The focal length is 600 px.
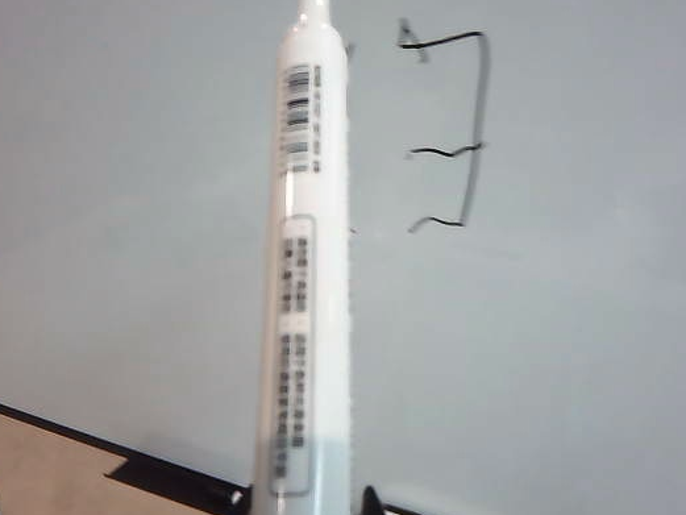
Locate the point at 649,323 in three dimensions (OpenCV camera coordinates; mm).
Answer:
(209, 45, 400)

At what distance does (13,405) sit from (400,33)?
65.8 cm

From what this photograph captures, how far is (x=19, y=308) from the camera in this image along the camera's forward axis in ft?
2.180

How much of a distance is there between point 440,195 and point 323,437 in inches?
13.66

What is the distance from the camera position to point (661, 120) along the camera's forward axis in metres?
0.345

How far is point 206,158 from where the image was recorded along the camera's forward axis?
1.595 ft

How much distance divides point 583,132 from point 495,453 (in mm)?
278

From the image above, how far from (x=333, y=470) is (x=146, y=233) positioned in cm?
49.5

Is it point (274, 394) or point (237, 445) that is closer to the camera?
point (274, 394)

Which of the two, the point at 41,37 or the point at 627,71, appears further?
the point at 41,37

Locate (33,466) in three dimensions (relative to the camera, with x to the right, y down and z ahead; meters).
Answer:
(-0.809, 0.549, 1.604)

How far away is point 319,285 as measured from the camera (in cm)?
9.6

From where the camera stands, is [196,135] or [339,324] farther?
[196,135]

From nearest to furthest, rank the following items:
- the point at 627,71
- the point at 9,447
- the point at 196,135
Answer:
the point at 627,71 < the point at 196,135 < the point at 9,447

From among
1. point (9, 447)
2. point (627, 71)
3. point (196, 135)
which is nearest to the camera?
point (627, 71)

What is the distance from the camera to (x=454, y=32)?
369mm

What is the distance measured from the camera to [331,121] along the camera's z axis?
0.111 meters

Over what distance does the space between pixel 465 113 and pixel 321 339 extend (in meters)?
0.324

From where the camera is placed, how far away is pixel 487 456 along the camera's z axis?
0.503m

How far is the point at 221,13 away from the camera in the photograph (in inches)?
16.80

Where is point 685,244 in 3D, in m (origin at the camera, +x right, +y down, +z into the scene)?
(0.215, -0.008, 0.370)

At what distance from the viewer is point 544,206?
0.393 metres

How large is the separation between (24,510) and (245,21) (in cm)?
148.3
